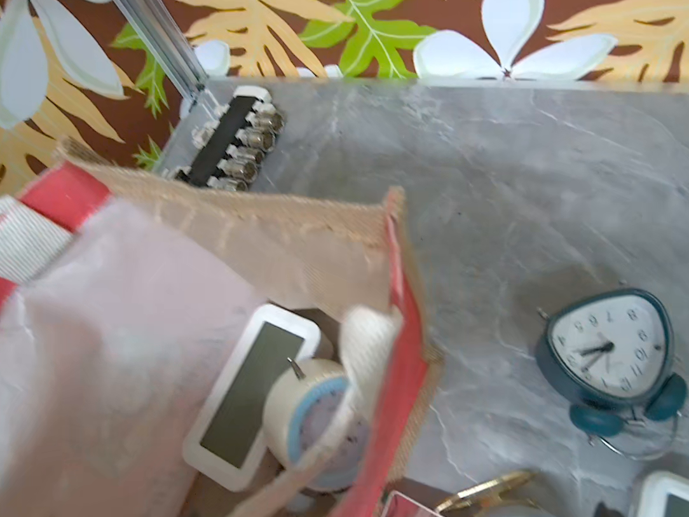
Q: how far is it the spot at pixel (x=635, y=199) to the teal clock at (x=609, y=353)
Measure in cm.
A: 17.1 centimetres
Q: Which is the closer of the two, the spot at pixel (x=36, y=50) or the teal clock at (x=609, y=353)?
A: the teal clock at (x=609, y=353)
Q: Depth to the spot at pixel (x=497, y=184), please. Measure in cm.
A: 44.0 centimetres
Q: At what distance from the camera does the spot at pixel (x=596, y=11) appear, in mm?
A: 436 millimetres
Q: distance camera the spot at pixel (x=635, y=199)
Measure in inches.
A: 15.2 inches
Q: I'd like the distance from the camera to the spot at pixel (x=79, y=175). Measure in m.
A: 0.259 metres
